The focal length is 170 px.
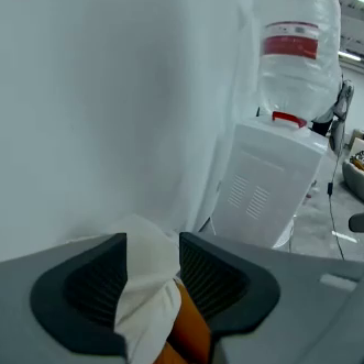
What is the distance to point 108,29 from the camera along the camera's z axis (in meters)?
0.120

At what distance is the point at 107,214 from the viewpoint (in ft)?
0.830

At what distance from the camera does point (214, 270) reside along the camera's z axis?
0.077 m

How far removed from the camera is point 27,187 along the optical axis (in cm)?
12.5

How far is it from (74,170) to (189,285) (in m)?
0.165

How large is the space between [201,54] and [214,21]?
10.5 cm

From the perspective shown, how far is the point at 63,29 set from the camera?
0.278ft

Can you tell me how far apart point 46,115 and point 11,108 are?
3.4 centimetres

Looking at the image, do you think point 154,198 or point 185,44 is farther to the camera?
point 154,198

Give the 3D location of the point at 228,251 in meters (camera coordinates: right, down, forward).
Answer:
(0.022, 0.032, 0.077)

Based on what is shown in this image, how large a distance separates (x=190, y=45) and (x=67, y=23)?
0.784 feet

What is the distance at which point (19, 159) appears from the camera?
0.107 meters

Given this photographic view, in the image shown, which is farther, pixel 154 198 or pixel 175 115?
pixel 154 198

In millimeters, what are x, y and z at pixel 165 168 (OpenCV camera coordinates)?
(-35, -28, 355)

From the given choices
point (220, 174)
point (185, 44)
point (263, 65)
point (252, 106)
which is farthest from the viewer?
point (220, 174)

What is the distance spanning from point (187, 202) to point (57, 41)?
0.552m

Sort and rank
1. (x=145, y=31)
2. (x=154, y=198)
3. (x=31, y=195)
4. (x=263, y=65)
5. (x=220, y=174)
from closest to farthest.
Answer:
(x=31, y=195), (x=145, y=31), (x=154, y=198), (x=263, y=65), (x=220, y=174)

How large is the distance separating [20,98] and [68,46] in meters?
0.067

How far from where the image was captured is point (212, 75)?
377mm

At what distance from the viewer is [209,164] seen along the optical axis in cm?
63.8

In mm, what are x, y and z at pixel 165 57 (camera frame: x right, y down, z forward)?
(-19, -193, 214)

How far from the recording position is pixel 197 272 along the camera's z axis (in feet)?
0.299
